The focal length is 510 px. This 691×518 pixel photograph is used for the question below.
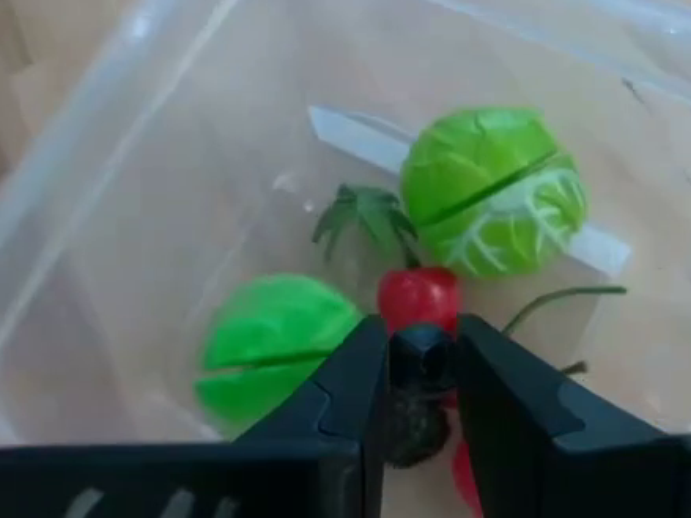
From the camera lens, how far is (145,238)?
19.7 cm

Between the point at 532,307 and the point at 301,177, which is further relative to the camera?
the point at 301,177

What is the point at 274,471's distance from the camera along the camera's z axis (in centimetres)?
3.6

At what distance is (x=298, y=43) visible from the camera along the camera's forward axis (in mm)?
205

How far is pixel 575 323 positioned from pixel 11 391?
0.657 ft

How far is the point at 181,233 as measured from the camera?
0.639ft

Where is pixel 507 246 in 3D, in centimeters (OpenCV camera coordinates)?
(4.3, -0.3, 13.3)

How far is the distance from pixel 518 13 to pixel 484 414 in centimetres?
16.9

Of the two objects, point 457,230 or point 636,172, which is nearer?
point 457,230

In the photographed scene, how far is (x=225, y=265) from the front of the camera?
7.42 inches

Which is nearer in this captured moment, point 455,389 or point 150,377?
point 455,389

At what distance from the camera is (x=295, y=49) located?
0.204 metres

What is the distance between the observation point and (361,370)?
0.257ft

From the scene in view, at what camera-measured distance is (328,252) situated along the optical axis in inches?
7.03

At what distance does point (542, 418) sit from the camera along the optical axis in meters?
0.062

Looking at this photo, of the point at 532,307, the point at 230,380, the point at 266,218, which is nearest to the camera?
the point at 230,380

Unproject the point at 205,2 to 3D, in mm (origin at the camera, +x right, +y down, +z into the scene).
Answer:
(-59, -109, 218)

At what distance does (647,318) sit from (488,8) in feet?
0.423

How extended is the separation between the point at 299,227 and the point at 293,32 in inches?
3.28

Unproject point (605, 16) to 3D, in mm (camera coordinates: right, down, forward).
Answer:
(98, -91, 183)

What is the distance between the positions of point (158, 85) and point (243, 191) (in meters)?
0.063

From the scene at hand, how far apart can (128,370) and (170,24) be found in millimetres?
143

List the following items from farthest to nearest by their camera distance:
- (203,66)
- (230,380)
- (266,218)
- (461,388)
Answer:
1. (203,66)
2. (266,218)
3. (230,380)
4. (461,388)
